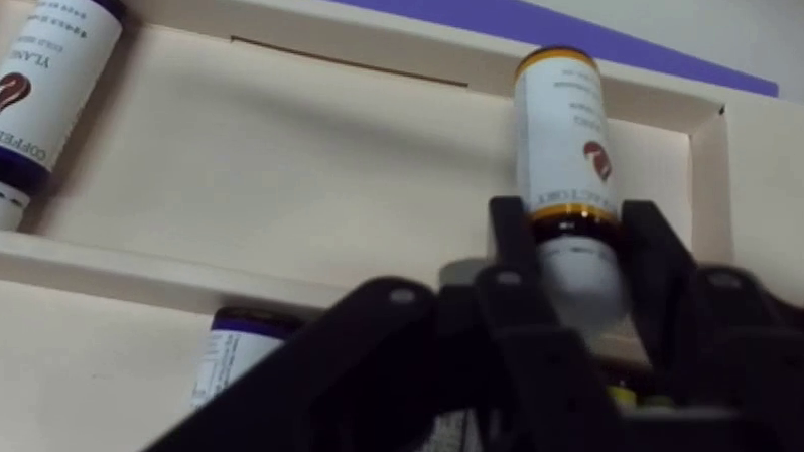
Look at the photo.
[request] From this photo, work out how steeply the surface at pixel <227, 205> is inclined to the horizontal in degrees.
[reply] 0
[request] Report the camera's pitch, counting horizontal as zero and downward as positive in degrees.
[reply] 71
